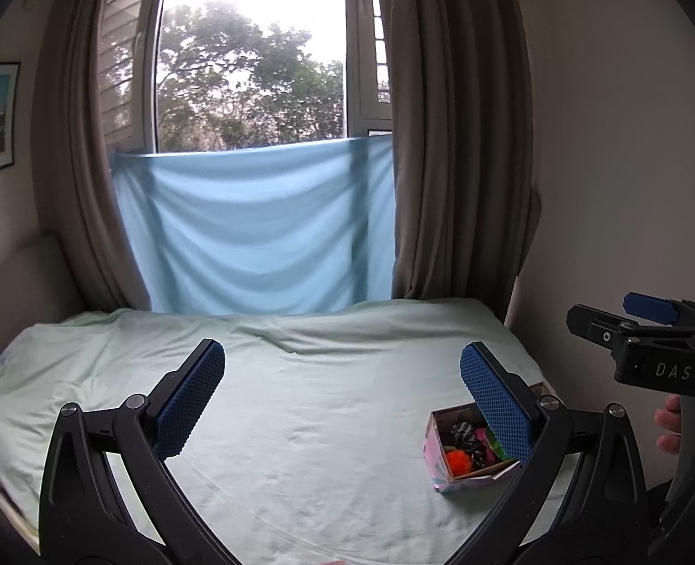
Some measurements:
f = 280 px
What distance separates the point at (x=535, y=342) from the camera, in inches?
36in
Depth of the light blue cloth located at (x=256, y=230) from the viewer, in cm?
109cm
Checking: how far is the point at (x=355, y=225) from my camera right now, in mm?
1133mm
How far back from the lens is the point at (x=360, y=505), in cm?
44cm
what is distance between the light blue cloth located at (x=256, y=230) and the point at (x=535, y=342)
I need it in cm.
121cm
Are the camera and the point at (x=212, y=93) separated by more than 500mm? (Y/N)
Y
